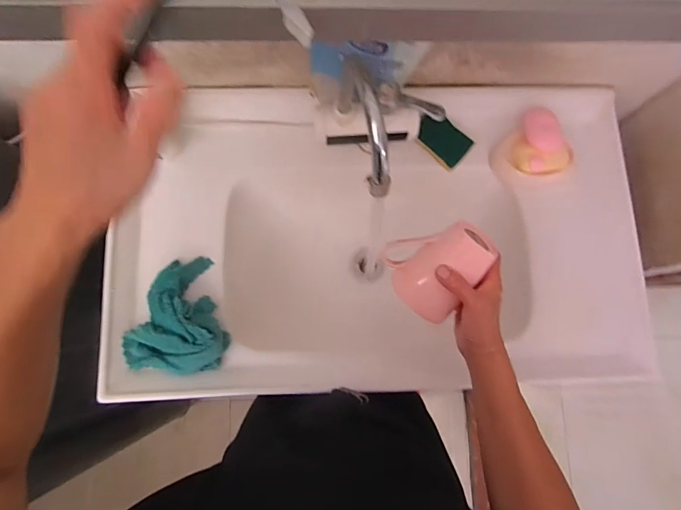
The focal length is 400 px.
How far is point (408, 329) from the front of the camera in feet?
2.392

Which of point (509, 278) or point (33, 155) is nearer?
point (33, 155)

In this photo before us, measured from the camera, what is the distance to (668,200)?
66.5cm

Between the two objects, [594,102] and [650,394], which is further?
[650,394]

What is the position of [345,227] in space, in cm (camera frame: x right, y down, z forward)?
(0.9, -5.0, 74.8)

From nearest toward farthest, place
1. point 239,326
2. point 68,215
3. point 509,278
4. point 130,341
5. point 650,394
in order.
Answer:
point 68,215, point 130,341, point 509,278, point 239,326, point 650,394

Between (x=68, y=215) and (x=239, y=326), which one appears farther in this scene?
(x=239, y=326)

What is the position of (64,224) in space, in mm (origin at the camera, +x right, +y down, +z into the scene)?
(-165, -18, 242)

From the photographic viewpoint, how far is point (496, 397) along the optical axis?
0.443 meters

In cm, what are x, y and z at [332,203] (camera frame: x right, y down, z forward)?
(-1.4, -9.5, 73.9)

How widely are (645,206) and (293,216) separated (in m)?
0.620

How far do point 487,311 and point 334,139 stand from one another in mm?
318

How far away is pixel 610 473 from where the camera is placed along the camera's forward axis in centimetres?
161.6

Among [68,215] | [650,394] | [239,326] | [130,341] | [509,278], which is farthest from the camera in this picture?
[650,394]

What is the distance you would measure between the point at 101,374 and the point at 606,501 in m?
1.923

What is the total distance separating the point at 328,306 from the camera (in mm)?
758

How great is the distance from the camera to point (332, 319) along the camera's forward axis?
75.7 cm

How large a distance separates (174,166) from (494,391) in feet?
1.804

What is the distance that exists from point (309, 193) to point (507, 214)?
1.107 ft

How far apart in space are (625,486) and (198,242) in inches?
74.10

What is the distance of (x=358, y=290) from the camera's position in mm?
756

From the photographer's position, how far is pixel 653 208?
69.1 cm

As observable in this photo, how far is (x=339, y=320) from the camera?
2.483 ft
